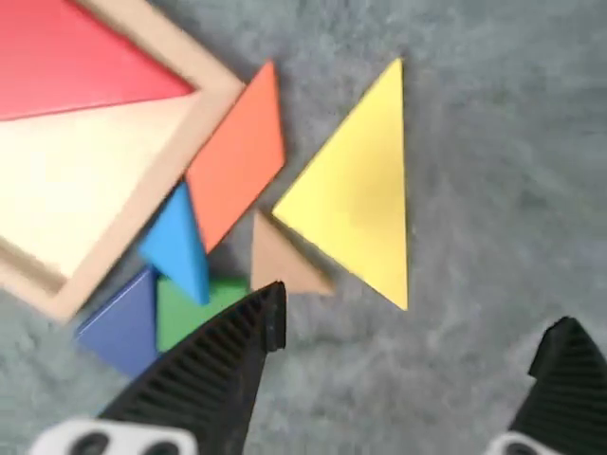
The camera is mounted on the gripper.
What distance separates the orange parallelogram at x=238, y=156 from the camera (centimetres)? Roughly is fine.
15 centimetres
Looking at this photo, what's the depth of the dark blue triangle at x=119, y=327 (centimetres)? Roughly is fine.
18 centimetres
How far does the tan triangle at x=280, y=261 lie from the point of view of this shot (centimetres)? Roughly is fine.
17 centimetres
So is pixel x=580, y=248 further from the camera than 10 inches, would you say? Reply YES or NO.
NO
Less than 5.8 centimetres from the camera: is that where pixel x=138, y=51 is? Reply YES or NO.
NO
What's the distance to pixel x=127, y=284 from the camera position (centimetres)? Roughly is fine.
18 centimetres
